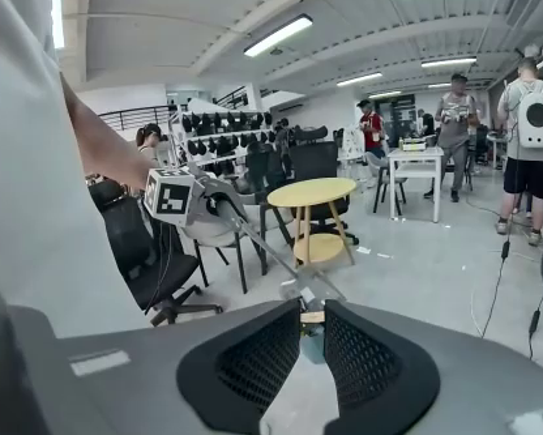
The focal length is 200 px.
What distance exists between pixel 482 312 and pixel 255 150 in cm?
278.9

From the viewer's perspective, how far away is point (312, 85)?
4840mm

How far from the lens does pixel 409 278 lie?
1165 mm

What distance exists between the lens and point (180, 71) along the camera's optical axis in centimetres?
304.8

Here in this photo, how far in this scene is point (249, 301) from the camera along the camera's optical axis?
1.448m

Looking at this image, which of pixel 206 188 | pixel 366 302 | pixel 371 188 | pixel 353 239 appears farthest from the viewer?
pixel 371 188

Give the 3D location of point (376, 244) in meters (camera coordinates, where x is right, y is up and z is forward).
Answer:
(0.976, -0.273, 1.664)

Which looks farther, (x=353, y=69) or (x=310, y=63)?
(x=353, y=69)

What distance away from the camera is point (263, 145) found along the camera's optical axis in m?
2.660

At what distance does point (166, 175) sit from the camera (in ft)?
0.975

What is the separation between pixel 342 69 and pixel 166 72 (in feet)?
13.388

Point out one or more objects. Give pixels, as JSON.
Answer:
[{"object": "long thin pole", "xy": [253, 235]}]

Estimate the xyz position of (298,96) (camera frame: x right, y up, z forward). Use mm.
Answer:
(659, 3493, 5027)

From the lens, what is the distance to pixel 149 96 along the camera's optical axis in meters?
6.501

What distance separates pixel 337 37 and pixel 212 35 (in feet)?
6.904

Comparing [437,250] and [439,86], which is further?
[439,86]

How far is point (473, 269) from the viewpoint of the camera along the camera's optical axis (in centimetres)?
96.4

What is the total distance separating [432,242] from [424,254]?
0.722 feet
